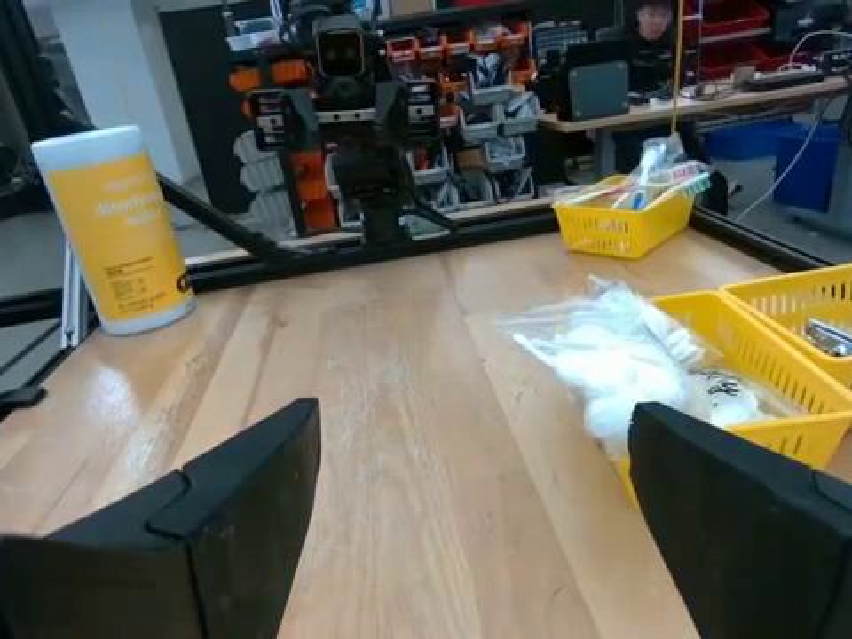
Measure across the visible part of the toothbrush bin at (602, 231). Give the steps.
Actual span ≈ 14.9 cm
Edge pixels: (560, 228), (686, 225)
Apparent span = √((686 - 560)² + (228 - 225)²) = 126 px
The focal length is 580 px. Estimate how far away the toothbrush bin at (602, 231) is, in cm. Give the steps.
Depth = focal length × actual span / apparent span = 580 × 14.9 / 126 = 68.6 cm
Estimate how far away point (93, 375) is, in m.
0.563
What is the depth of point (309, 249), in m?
0.783
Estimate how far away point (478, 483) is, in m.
0.341
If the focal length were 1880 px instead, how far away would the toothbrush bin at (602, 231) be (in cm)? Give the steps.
Depth = focal length × actual span / apparent span = 1880 × 14.9 / 126 = 222.3 cm
